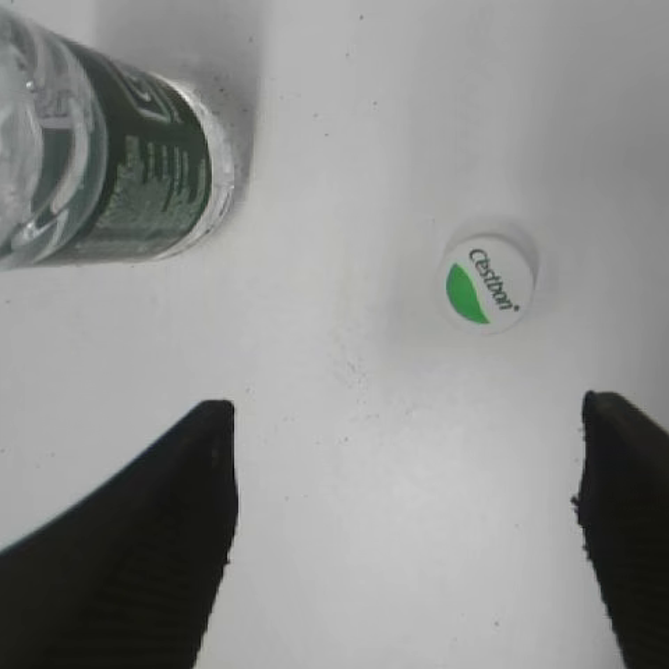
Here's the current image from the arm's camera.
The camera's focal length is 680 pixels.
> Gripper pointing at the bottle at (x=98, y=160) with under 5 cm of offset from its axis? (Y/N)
N
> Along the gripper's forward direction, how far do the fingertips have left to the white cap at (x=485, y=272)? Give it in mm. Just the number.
94
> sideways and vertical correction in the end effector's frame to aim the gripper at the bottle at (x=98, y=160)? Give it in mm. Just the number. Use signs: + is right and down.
-68, -40
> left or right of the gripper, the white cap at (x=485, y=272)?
right
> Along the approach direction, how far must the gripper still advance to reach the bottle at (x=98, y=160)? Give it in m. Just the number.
0.055
